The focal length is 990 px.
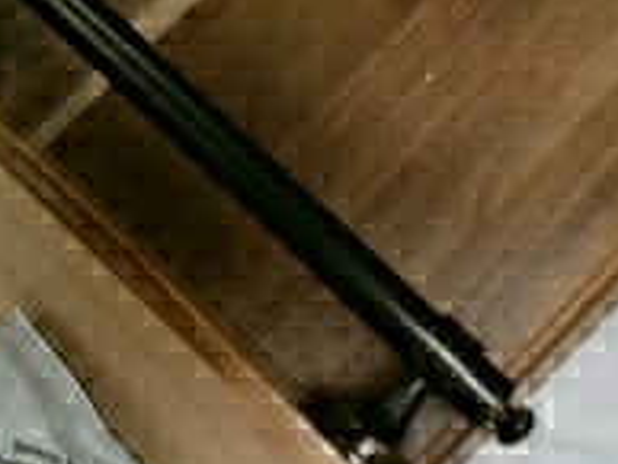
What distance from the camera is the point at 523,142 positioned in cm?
42.5

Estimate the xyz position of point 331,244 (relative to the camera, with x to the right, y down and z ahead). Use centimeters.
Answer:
(0.8, 0.5, 35.5)

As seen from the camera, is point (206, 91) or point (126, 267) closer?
point (126, 267)

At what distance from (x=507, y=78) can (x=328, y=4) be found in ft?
0.282

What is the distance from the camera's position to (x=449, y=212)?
0.424 meters

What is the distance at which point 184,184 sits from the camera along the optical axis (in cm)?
43.0

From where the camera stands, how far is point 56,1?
37.0 centimetres

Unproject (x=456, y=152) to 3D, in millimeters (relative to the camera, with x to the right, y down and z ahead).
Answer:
(64, -35, 427)

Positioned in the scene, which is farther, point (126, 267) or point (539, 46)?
point (539, 46)

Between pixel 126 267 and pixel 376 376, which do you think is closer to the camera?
pixel 126 267

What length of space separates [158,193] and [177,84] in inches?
3.00

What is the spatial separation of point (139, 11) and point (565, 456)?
10.58 inches

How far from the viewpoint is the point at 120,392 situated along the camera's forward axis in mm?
407

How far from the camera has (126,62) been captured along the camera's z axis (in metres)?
0.366

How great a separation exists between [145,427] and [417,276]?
129 millimetres

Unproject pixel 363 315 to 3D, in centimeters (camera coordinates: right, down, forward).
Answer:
(2.0, 3.0, 35.5)

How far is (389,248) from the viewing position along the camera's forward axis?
0.424 m

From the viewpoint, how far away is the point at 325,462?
0.318 m

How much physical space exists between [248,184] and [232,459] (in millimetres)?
118

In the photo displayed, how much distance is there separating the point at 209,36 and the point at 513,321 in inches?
7.18

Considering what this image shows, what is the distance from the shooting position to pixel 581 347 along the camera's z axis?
424mm
